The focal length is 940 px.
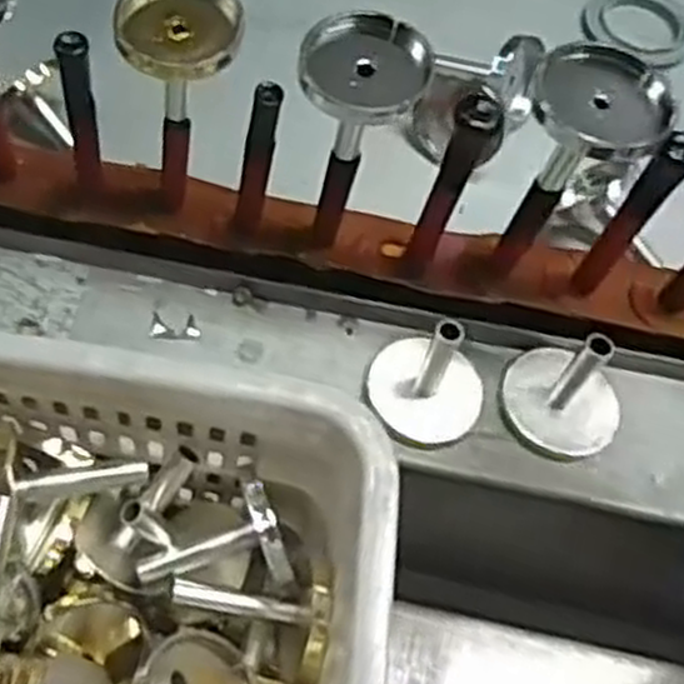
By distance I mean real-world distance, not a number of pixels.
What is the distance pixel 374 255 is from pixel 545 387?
0.12 metres

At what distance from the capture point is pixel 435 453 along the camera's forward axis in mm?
561

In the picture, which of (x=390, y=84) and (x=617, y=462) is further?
(x=617, y=462)

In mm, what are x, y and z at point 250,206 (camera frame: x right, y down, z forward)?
(-54, -80, 553)

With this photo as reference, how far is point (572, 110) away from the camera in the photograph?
0.45 metres

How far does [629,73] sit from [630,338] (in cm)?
17.6

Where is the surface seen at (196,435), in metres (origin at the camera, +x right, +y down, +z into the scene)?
(-0.076, 0.047, 0.494)

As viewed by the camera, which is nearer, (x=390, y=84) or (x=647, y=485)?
(x=390, y=84)

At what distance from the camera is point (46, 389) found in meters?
0.46

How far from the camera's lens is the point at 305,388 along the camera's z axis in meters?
0.45

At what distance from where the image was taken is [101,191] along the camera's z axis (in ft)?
1.86

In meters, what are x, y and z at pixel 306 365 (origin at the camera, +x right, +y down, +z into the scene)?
(-0.023, 0.012, 0.572)

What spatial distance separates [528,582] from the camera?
0.73 meters

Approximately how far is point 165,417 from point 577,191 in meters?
0.32

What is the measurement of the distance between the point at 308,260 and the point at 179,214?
86 mm

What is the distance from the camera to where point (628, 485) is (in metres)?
0.57

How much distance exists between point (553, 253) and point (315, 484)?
21.2 cm

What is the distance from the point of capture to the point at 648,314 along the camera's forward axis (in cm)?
59.4

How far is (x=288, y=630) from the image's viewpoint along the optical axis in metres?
0.53

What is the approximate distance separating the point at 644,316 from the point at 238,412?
25.5cm
